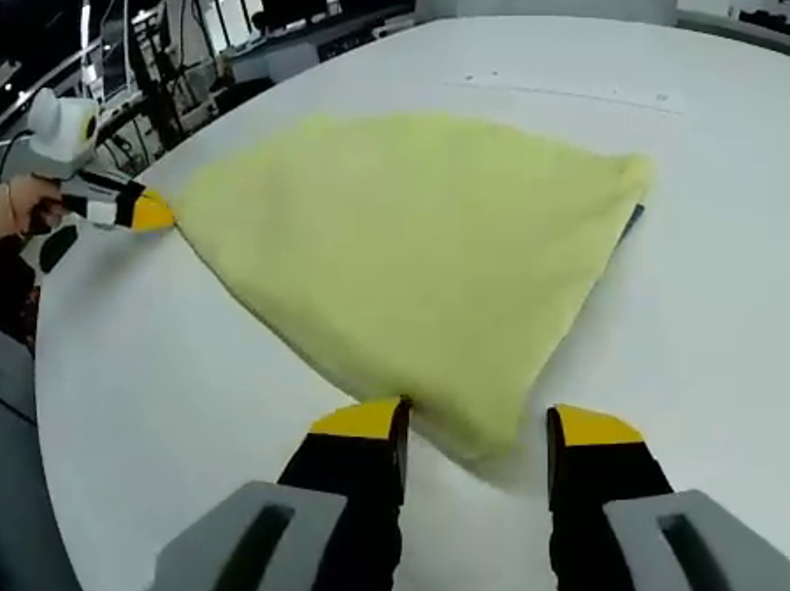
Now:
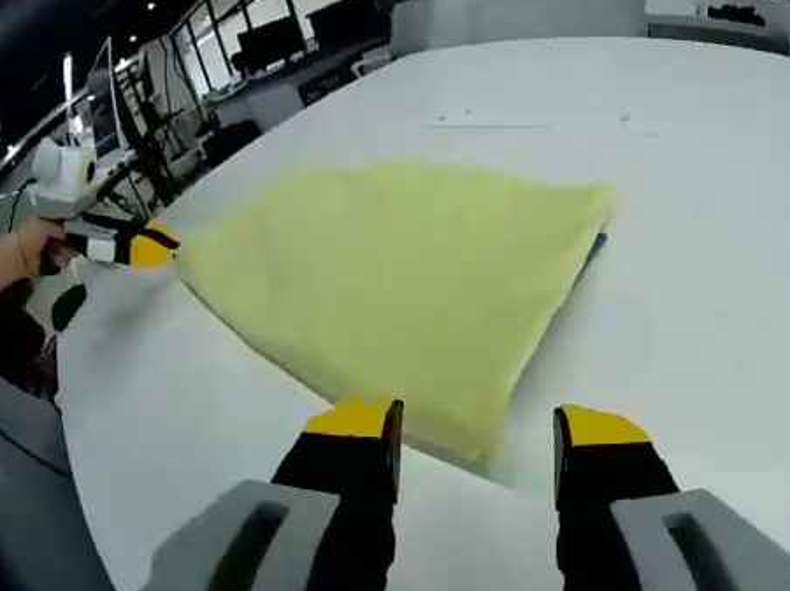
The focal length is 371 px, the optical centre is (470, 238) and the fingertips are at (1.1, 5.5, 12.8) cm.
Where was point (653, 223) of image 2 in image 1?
[691, 205]
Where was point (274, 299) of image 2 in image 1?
[270, 246]
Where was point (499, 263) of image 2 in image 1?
[527, 226]
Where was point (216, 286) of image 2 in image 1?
[210, 233]
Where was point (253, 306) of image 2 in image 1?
[248, 257]
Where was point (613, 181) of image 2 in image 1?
[649, 154]
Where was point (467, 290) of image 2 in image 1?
[490, 251]
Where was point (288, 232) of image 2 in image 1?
[293, 174]
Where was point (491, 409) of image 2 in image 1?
[509, 392]
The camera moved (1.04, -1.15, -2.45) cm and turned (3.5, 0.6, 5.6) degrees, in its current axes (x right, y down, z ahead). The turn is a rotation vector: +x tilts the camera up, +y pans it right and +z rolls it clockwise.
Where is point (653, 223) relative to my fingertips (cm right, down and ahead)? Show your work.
Same point in image 1: (691, 205)
Lens distortion: too large to triangulate
Depth by eye ≈ 22.8 cm
Right of the camera ≈ 12.4 cm
Down from the camera ≈ -1.0 cm
From the fingertips = (right, down, depth) - fingertips = (12.4, -1.0, 22.8) - (1.1, 5.5, 12.8) = (11.3, -6.5, 10.0) cm
Would the fingertips close on that exact spot? no
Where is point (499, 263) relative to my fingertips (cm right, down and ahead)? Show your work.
Same point in image 1: (527, 226)
Lens distortion: small
Without the rotation = (527, 226) rotated by (-3.5, -0.6, -5.6) degrees = (523, 243)
Parallax in x = 523 - 499 = 24 px
Pixels from centre = 523 - 470 = 53 px
Depth = (focal length × move right - pixels from centre × move ahead) / parallax = (371 × 1.04 - 53 × (-2.45)) / 24 = (385.84 - (-129.85)) / 24 = 515.69 / 24 = 21.5 cm
Right of the camera = (x - centre x) × depth / focal length = (499 - 470) × 21.5 / 371 = 1.7 cm
Down from the camera = (y - centre y) × depth / focal length = (263 - 238) × 21.5 / 371 = 1.4 cm
From the fingertips = (right, down, depth) - fingertips = (1.7, 1.4, 21.5) - (1.1, 5.5, 12.8) = (0.6, -4.1, 8.7) cm
Would the fingertips close on that exact spot? no
